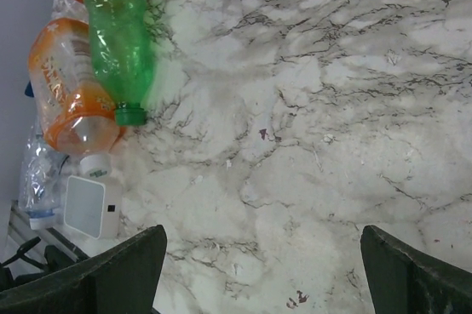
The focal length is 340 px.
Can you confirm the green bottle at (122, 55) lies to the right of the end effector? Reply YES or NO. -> NO
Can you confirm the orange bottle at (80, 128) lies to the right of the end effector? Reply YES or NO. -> NO
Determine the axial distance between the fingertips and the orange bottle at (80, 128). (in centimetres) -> 20.9 cm
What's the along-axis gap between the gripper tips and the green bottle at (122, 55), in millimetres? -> 252 mm
